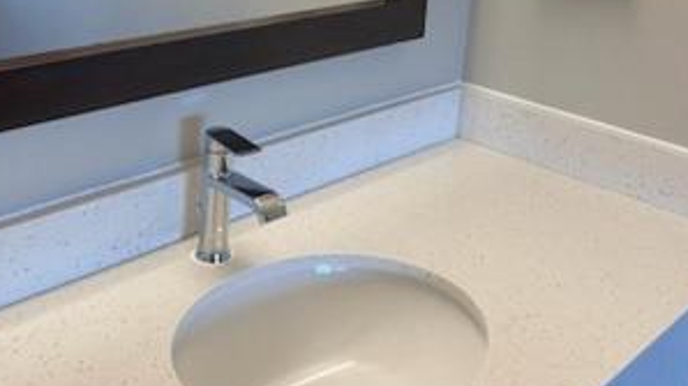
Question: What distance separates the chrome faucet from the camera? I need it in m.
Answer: Roughly 1.53 meters

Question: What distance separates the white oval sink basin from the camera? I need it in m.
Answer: Roughly 1.62 meters

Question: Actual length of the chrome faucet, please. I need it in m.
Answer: Roughly 0.17 meters

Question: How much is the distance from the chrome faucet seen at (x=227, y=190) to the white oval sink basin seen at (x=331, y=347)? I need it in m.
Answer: Roughly 0.28 meters

